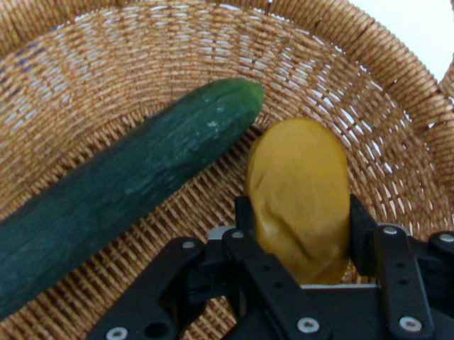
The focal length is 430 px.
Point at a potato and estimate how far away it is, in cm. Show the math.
Position in the image: (298, 195)
Edges: (250, 200), (349, 200)
Span in pixels = 349 - 250 = 99 px
Actual span: about 4.2 cm
Depth = focal length * actual span / span in pixels = 430 * 4.2 / 99 = 18.2 cm
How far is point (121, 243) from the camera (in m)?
0.235
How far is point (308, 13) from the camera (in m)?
0.209
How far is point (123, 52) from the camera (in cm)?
24.3
